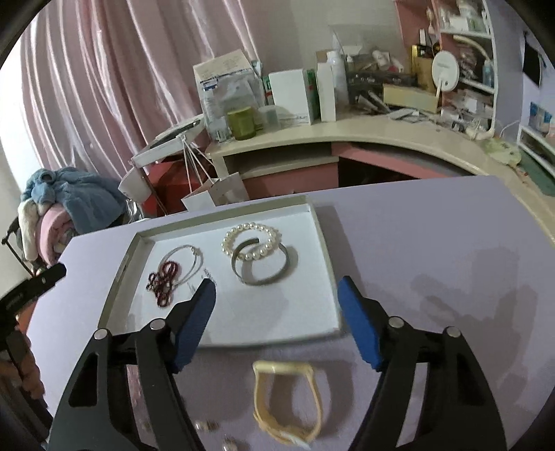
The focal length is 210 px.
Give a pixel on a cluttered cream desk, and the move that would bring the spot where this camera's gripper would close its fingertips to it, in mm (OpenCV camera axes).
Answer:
(347, 135), offset (189, -282, 398)

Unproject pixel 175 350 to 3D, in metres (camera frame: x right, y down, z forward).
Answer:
(-0.037, 0.046, 0.062)

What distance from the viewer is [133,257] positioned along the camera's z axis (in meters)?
0.290

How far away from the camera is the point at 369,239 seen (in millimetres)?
242

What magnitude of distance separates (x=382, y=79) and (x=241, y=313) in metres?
0.927

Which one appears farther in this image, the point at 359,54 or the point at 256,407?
the point at 359,54

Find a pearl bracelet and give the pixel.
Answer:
(236, 232)

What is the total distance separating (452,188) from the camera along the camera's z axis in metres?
0.271

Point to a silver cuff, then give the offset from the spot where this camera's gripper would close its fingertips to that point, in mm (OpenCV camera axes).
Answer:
(263, 281), offset (-16, 24, 99)

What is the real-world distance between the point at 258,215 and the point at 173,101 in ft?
2.646

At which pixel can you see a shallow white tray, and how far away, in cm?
(222, 213), 30.5 cm

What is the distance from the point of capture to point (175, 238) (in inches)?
12.53

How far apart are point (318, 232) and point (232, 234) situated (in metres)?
0.119

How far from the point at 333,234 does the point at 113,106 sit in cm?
108.3

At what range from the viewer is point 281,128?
0.638m

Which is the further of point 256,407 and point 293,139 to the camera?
point 293,139

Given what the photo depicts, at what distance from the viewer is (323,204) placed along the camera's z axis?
0.307 metres

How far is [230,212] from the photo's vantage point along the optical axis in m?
0.304

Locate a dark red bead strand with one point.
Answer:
(162, 281)

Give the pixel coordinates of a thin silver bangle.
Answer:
[194, 251]

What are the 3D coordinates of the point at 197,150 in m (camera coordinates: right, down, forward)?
(-0.228, -0.217, 0.560)

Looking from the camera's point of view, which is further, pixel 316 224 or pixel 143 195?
pixel 143 195

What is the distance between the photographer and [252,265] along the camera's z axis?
0.252 metres
